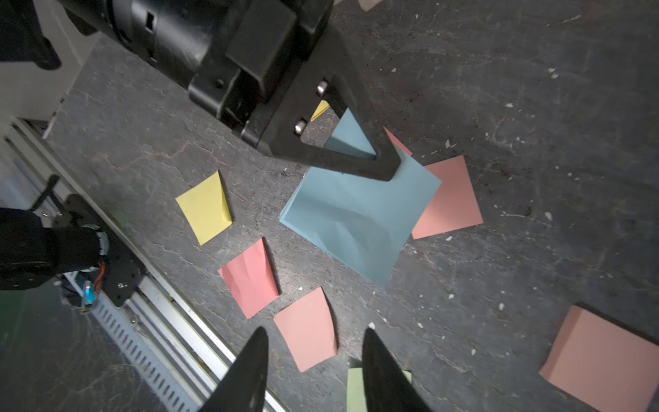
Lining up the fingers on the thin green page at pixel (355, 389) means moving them 0.05 m right and 0.23 m down.
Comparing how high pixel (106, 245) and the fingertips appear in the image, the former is higher.
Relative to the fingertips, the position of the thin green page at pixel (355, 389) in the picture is lower.
